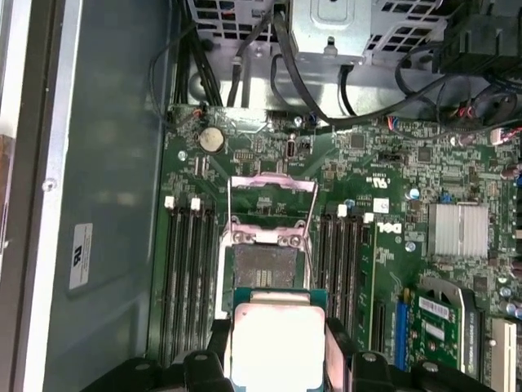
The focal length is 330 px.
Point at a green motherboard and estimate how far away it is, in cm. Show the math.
Location: (379, 180)
Edges: (156, 233), (512, 255)
Apparent size = √((512 − 156)² + (255 − 233)²) = 357 px
Physical size ≈ 29.8 cm
Depth = focal length × physical size / apparent size = 330 × 29.8 / 357 = 27.5 cm
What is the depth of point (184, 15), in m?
0.259
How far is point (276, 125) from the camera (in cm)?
27.3
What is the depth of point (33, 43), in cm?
12.0
